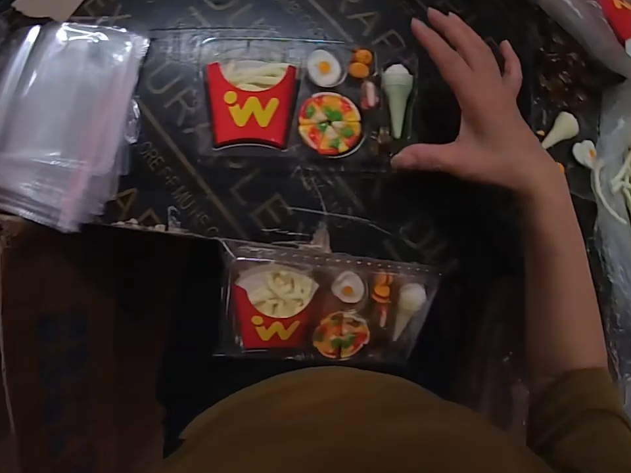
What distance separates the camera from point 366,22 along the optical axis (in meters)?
0.365

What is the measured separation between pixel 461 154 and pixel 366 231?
0.118 m

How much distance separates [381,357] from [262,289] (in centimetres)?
15.1

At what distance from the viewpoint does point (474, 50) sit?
0.940ft

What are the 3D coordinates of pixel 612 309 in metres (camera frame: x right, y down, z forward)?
(0.358, 0.079, 0.379)

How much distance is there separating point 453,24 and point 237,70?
192mm

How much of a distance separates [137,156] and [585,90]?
492 millimetres

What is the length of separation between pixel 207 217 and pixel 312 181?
9.9 centimetres

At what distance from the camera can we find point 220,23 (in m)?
0.348

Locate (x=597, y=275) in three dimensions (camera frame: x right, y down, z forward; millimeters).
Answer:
(336, 41, 390)

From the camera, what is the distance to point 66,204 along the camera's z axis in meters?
0.326

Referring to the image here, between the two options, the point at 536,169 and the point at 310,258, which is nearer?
the point at 536,169

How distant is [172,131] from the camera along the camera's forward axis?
345mm

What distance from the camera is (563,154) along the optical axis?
1.267ft

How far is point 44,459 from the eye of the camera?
33.7 centimetres

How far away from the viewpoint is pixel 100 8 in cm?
32.9

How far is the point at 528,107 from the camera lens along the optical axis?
0.382m

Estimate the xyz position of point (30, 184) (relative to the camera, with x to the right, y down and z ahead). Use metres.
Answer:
(-0.275, -0.055, 0.320)

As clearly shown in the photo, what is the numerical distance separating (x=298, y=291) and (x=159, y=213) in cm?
14.8

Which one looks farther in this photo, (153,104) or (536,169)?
(153,104)
